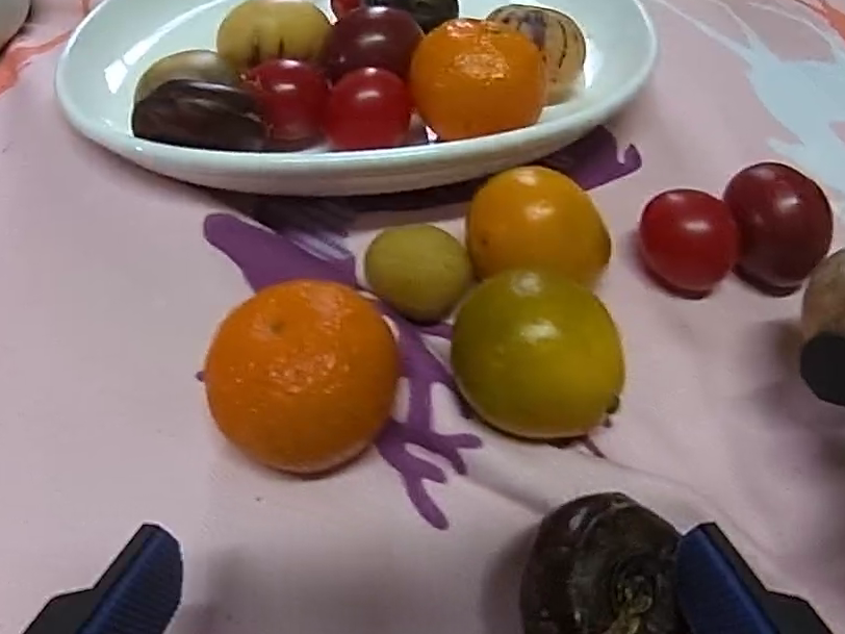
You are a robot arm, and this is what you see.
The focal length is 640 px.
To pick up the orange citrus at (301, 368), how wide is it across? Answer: 4.3 cm
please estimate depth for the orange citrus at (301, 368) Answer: 13.3 cm
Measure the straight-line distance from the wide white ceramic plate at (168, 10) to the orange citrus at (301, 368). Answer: 24.8 cm
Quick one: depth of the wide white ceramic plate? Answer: 27.3 cm
